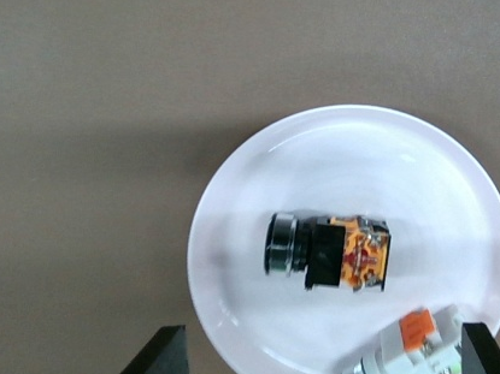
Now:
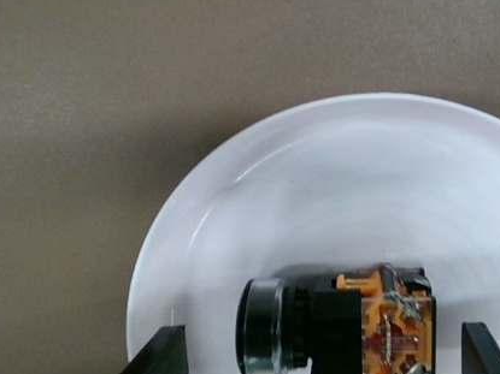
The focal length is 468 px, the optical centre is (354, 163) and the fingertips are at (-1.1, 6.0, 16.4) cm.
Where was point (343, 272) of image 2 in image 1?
[334, 216]
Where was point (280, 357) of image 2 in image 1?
[290, 262]
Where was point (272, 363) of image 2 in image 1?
[286, 266]
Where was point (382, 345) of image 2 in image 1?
[354, 261]
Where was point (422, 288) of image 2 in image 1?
[383, 229]
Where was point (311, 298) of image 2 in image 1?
[313, 229]
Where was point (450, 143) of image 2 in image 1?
[413, 144]
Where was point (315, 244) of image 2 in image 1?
[317, 197]
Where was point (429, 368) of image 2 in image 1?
[381, 279]
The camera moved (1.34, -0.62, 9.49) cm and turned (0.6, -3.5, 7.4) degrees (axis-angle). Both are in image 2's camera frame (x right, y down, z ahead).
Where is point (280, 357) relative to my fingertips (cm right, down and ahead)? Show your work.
Match in image 1: (290, 262)
Lens distortion: small
With the camera's turn undone = (290, 262) rotated by (-0.6, 3.5, -7.4) degrees = (332, 272)
Shift in y = 272 - 357 = -85 px
Pixels from centre = 272 - 163 = 109 px
Depth = (focal length * move down - pixels from centre * move ahead) / shift = (468 * (-0.62) - 109 * 9.49) / (-85) = (-290.16 - 1034.41) / (-85) = -1324.57 / (-85) = 15.6 cm
Right of the camera = (x - centre x) * depth / focal length = (280 - 354) * 15.6 / 468 = -2.5 cm
Down from the camera = (y - centre y) * depth / focal length = (357 - 163) * 15.6 / 468 = 6.5 cm
From the fingertips = (right, down, depth) - fingertips = (-2.5, 6.5, 15.6) - (-1.1, 6.0, 16.4) = (-1.4, 0.5, -0.8) cm
Would the fingertips close on that exact spot? yes
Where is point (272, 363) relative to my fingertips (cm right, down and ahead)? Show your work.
Match in image 1: (286, 266)
Lens distortion: small
With the camera's turn undone = (286, 266) rotated by (-0.6, 3.5, -7.4) degrees = (329, 277)
Shift in y = 277 - 363 = -86 px
Pixels from centre = 277 - 163 = 114 px
Depth = (focal length * move down - pixels from centre * move ahead) / shift = (468 * (-0.62) - 114 * 9.49) / (-86) = (-290.16 - 1081.86) / (-86) = -1372.02 / (-86) = 16.0 cm
Right of the camera = (x - centre x) * depth / focal length = (272 - 354) * 16.0 / 468 = -2.8 cm
Down from the camera = (y - centre y) * depth / focal length = (363 - 163) * 16.0 / 468 = 6.8 cm
From the fingertips = (right, down, depth) - fingertips = (-2.8, 6.8, 16.0) - (-1.1, 6.0, 16.4) = (-1.7, 0.8, -0.4) cm
Would the fingertips close on that exact spot? yes
